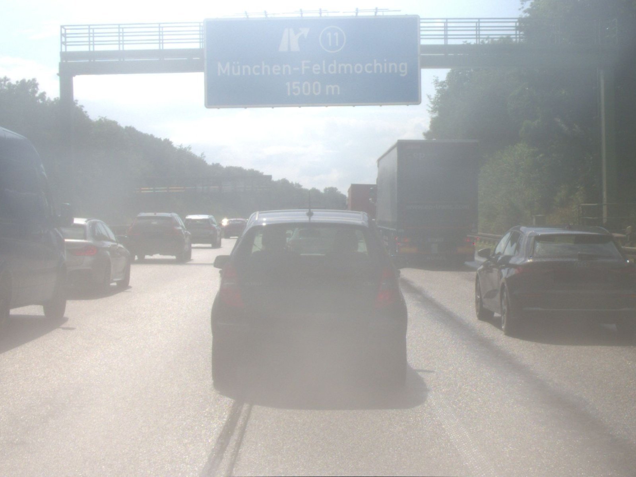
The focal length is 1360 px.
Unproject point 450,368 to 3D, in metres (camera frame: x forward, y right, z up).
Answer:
(13.68, 1.33, -1.30)

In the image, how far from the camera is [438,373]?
13311mm

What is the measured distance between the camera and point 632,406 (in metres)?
11.3

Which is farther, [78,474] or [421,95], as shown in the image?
[421,95]

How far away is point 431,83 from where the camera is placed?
50.2 metres

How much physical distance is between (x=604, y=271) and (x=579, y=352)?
1.67 meters

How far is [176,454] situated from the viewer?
8752 mm

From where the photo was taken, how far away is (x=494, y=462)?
27.7ft

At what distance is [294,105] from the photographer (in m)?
50.4

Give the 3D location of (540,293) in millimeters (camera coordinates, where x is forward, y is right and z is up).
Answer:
(16748, 2734, -676)

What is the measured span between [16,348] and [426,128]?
2834 cm

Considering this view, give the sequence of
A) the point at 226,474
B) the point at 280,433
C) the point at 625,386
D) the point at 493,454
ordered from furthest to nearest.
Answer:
the point at 625,386, the point at 280,433, the point at 493,454, the point at 226,474

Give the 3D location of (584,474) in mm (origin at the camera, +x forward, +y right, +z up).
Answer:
(8123, 1593, -1399)

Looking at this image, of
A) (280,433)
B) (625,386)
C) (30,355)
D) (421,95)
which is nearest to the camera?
(280,433)

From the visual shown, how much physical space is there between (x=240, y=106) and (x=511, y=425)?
135ft

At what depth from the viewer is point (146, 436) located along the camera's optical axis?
939 centimetres

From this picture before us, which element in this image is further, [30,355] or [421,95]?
[421,95]

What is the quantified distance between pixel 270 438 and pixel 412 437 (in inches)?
38.6

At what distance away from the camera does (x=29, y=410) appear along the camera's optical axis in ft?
35.2

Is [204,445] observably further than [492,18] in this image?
No

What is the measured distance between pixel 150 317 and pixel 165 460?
1175cm

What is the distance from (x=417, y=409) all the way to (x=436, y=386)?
1.53 m

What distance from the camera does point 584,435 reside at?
949 centimetres
